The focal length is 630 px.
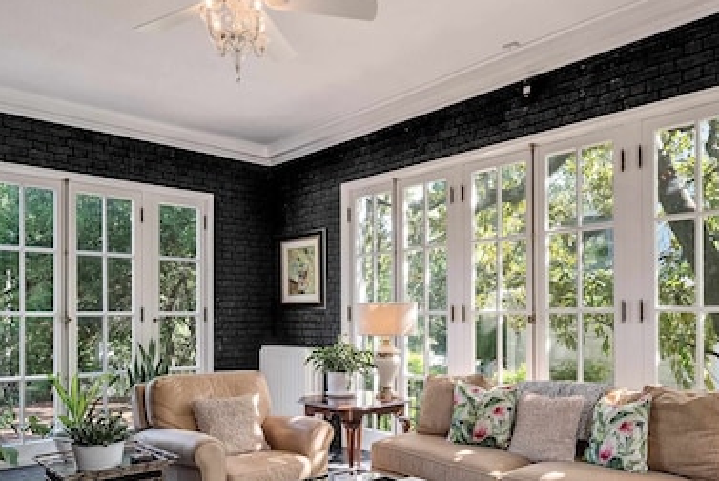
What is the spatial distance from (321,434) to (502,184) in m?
2.16

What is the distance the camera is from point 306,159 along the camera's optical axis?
6.34m

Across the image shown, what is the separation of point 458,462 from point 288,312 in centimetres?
342

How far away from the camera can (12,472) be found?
15.9 feet

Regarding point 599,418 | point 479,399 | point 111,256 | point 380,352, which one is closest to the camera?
point 599,418

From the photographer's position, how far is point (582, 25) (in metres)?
3.77

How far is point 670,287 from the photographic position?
349 cm

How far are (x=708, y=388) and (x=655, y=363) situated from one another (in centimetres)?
31

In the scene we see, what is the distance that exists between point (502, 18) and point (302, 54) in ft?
4.38

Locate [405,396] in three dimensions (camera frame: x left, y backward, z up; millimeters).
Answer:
(-378, -5020, -1275)

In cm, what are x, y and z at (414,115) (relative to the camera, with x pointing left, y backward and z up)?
(-45, -514, 98)

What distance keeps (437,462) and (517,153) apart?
2.20 meters

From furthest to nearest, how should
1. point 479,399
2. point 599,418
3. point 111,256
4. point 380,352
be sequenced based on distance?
point 111,256 → point 380,352 → point 479,399 → point 599,418

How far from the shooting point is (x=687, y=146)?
351cm

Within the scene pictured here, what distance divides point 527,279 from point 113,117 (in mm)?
3759

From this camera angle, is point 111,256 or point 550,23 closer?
point 550,23

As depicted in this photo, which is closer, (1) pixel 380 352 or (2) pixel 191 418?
(2) pixel 191 418

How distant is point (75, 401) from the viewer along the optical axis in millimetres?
3292

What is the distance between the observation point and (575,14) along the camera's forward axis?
368 cm

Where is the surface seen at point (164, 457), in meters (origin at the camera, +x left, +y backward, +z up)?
(0.99, -3.16, -1.11)

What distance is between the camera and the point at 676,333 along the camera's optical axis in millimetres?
3429

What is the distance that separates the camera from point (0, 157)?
5.13 metres

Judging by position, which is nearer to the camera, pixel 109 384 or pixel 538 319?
pixel 538 319
